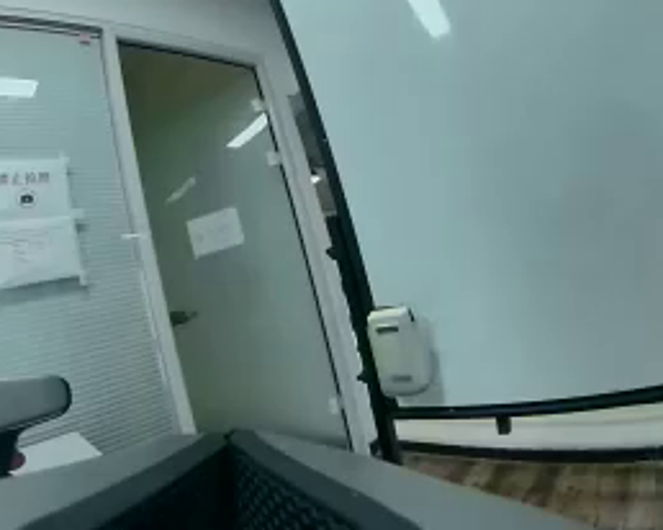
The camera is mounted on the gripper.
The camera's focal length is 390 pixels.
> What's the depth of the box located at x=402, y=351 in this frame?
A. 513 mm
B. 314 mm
A. 513 mm
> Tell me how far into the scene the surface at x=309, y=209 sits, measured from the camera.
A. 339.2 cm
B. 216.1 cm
B. 216.1 cm
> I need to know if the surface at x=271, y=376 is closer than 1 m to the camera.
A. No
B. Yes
A. No
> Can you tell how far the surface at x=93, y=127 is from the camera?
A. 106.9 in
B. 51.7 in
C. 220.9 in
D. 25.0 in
B. 51.7 in
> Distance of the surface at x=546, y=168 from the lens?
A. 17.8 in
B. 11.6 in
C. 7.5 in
A. 17.8 in
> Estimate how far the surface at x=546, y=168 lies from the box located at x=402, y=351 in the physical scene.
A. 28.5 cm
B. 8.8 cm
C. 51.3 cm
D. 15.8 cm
A. 28.5 cm
